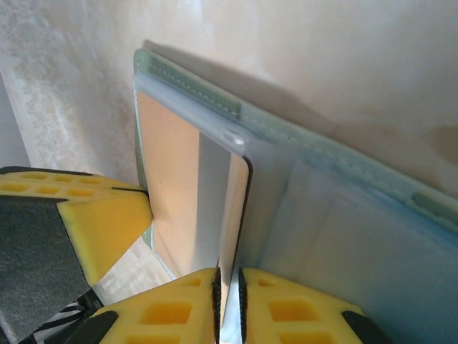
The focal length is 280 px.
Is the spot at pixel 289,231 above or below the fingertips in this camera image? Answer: above
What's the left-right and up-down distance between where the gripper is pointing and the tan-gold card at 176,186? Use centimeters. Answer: 2.0 left, 2.3 up
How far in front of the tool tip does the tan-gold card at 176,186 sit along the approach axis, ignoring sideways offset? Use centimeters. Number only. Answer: 2.4
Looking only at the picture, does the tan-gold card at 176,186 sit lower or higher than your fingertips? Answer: higher
